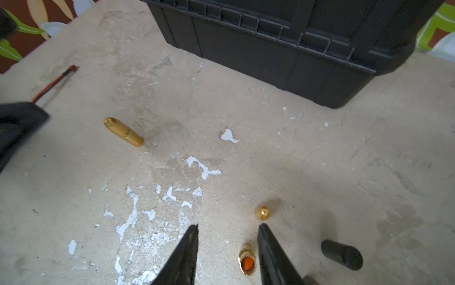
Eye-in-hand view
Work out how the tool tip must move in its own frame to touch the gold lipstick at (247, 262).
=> 2.0 cm right, 8.5 cm down and 3.1 cm forward
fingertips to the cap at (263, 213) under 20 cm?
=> yep
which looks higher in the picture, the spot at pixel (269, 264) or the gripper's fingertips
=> the gripper's fingertips
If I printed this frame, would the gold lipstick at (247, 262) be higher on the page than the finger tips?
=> nope
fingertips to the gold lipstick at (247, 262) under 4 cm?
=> nope
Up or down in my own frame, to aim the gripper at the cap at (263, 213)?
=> down
